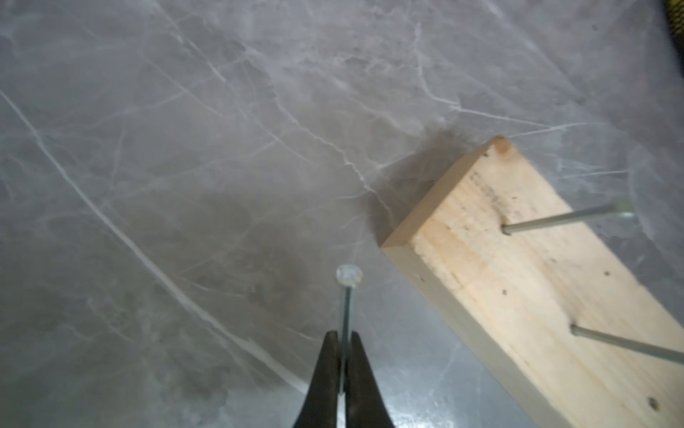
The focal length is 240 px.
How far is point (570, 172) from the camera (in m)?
0.179
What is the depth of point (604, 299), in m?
0.117
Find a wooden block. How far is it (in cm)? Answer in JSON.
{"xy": [509, 289], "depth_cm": 11.0}
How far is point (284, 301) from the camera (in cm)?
13.0
